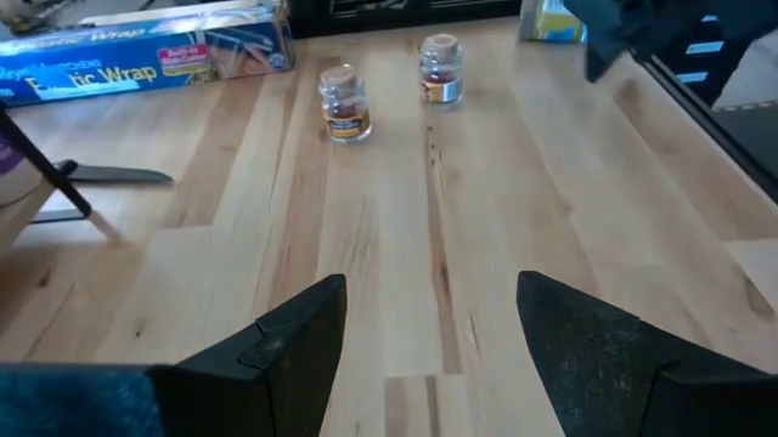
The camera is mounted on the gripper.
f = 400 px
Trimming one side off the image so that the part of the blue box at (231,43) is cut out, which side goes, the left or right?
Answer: Left.
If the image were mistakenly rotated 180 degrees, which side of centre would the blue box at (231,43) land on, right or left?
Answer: Right.
